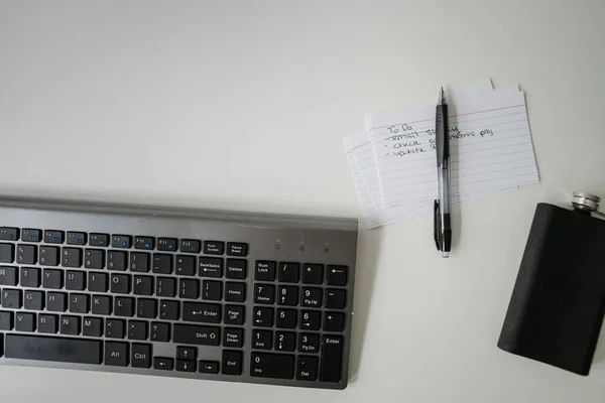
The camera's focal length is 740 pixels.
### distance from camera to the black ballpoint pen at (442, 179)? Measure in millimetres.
About 621 mm

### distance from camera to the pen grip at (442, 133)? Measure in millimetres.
About 613 mm

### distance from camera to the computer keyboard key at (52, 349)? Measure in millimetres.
About 623 mm

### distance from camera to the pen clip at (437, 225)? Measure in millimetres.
About 623 mm

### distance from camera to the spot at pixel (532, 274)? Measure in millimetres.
About 606 mm

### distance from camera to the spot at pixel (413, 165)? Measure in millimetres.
About 629 mm

